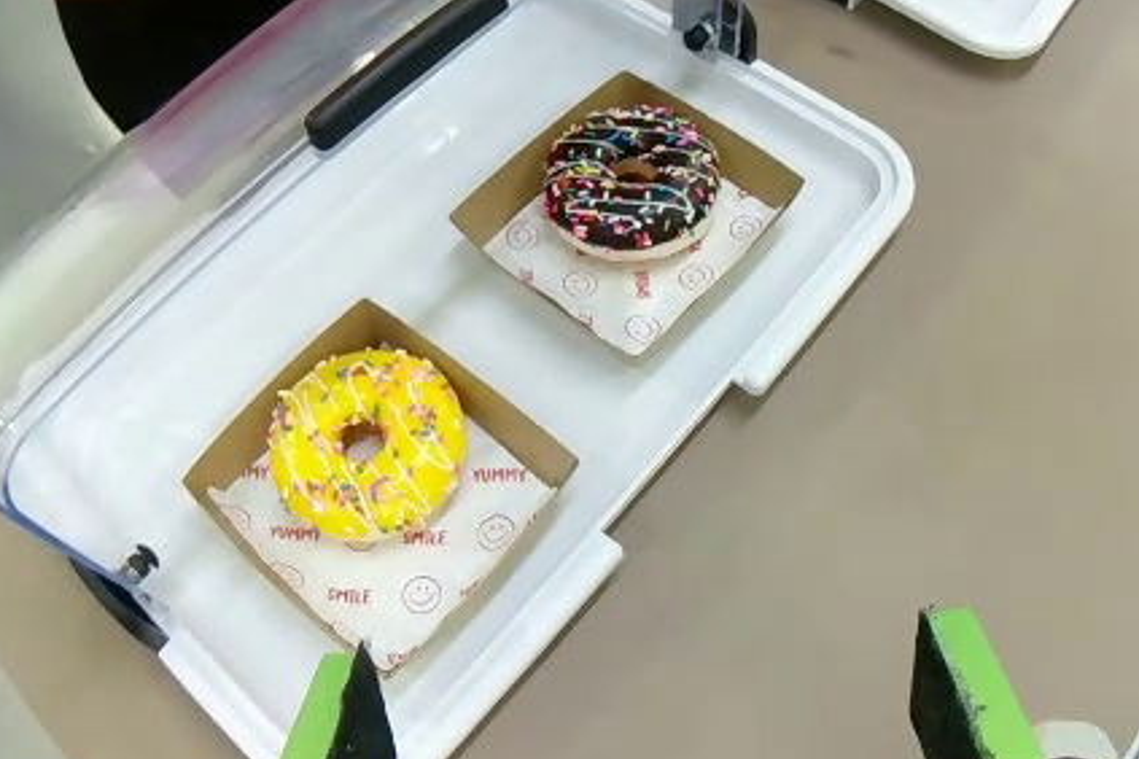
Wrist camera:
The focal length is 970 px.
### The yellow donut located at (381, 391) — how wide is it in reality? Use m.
Roughly 0.092 meters

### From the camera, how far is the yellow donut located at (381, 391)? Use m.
Roughly 0.445 meters

